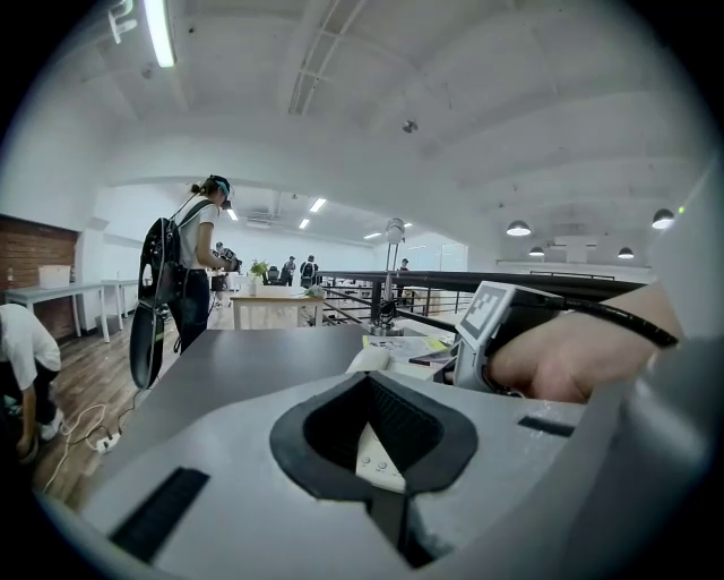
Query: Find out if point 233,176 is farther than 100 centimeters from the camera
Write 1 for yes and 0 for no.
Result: 1
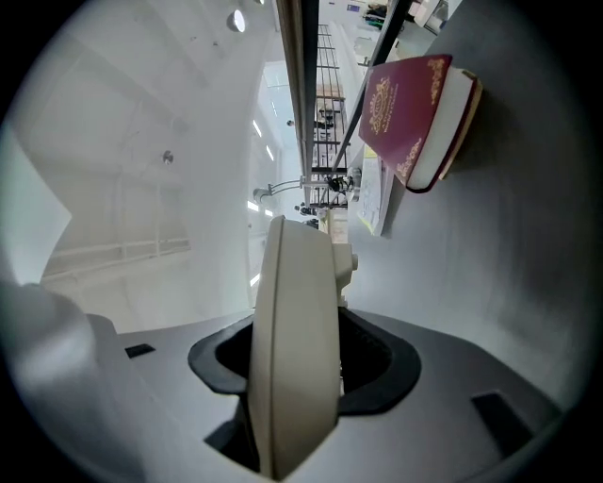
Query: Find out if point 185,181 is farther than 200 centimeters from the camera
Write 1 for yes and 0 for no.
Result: 1
